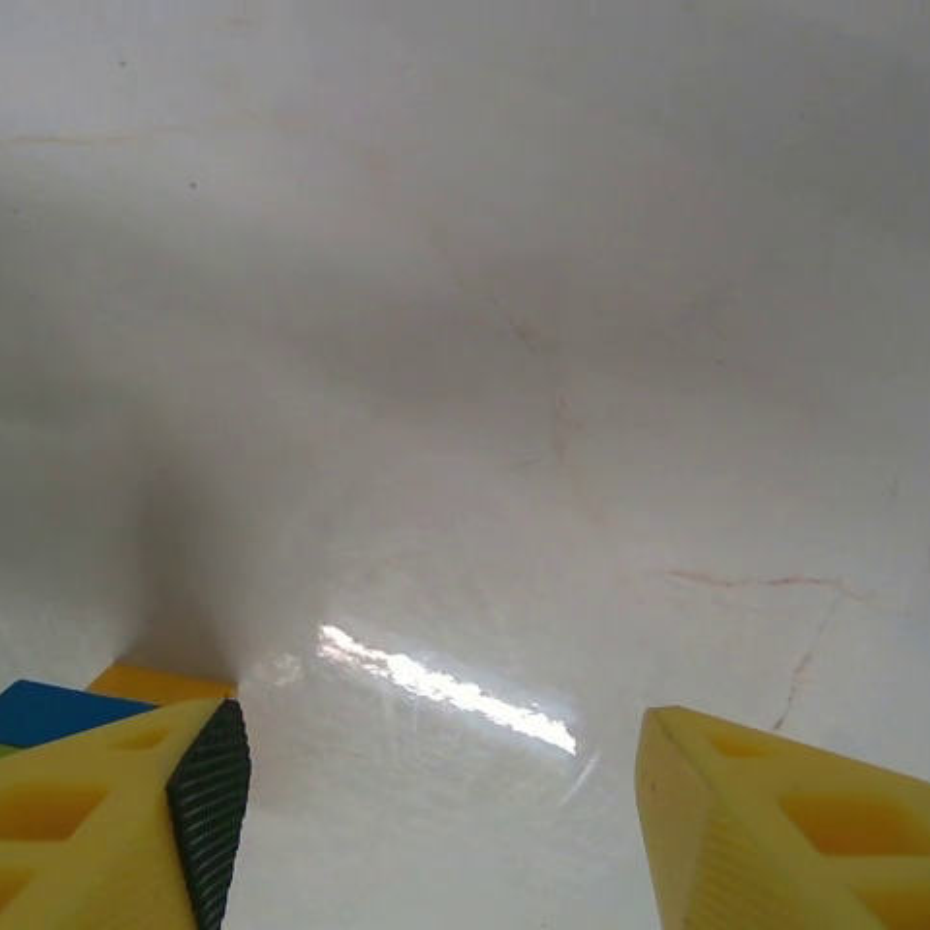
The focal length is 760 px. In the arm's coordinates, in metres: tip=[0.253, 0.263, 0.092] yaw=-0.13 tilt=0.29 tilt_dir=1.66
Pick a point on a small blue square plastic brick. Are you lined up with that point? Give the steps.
Small blue square plastic brick: pixel (30, 715)
Where the gripper would land: (460, 552)
Offset right in the picture ≈ -0.078 m
Offset up in the picture ≈ -0.022 m
Picture right, in the arm's axes = (cos(yaw), sin(yaw)) = (cos(-0.13), sin(-0.13)) = (0.992, -0.130)
Picture up, in the arm's axes = (-sin(yaw), cos(yaw)) = (0.130, 0.992)
Move = offset right · picture right + offset up · picture up = -0.078 · (0.992, -0.130) + (-0.022) · (0.130, 0.992) = (-0.080, -0.012) m
Target = tip + move = (0.253, 0.263) + (-0.080, -0.012) = (0.173, 0.251) m
Length of the move = √((-0.080)² + (-0.012)²) = 0.081 m
Lined up (within 0.02 m)? 0.081 ≥ 0.02, so no
